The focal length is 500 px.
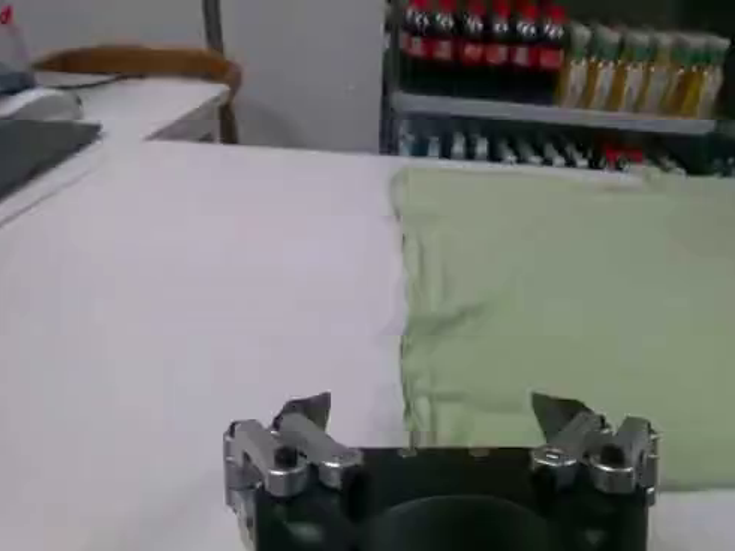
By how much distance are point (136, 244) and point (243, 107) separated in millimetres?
1671

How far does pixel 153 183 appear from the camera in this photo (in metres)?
0.56

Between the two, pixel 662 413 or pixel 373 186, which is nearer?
pixel 662 413

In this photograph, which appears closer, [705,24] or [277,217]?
[277,217]

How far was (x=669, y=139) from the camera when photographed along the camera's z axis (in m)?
1.49

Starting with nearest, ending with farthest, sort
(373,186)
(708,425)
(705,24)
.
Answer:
(708,425), (373,186), (705,24)

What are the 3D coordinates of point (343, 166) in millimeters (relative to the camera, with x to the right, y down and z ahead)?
(-29, -137, 630)

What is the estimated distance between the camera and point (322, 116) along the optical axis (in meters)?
1.94

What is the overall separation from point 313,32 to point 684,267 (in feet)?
5.49

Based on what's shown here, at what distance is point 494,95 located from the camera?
1313 millimetres

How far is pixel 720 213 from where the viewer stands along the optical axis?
55.9cm

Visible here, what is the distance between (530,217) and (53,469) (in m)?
0.46

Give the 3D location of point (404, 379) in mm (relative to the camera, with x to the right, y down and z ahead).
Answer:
(23, 63, 299)

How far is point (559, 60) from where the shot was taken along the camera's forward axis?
1.26 meters

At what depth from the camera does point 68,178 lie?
1.840 feet

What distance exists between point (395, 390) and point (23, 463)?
191 mm

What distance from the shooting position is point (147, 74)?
1613mm
